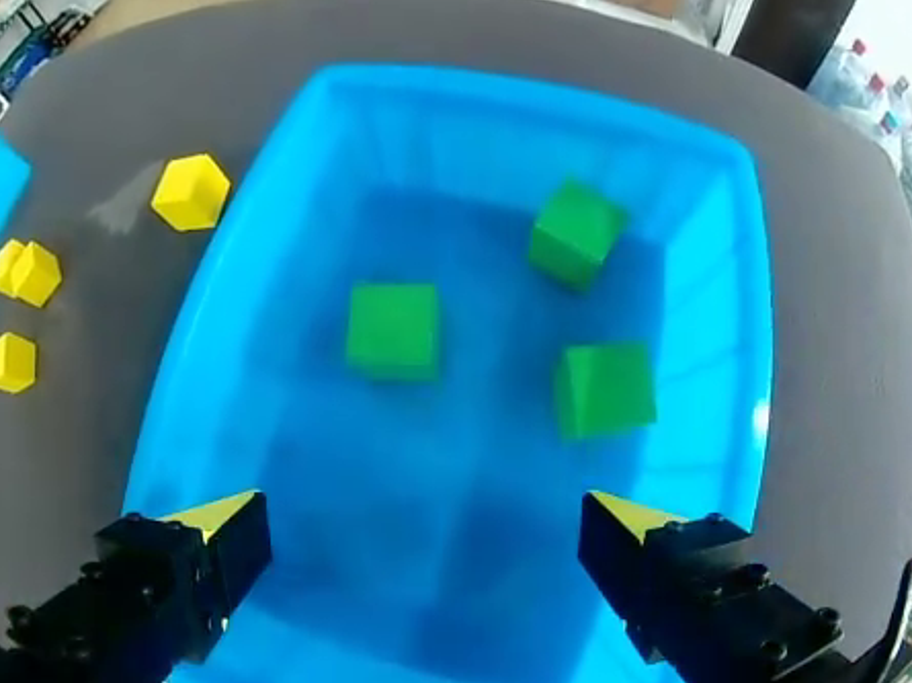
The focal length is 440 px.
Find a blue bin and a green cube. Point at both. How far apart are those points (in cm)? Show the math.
Blue bin: at (423, 649), depth ≈ 14.2 cm
Green cube: at (392, 341), depth ≈ 14.5 cm
Offset across the image ≈ 12.2 cm
Depth offset = 14.5 − 14.2 = 0.3 cm
Total distance = √(offset across the image² + depth offset²) = √(12.2² + 0.3²) = 12.2 cm
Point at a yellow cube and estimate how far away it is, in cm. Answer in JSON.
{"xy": [191, 191], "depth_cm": 18.7}
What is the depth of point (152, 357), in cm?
19.4
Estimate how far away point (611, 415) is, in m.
0.130
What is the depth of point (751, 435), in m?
0.095
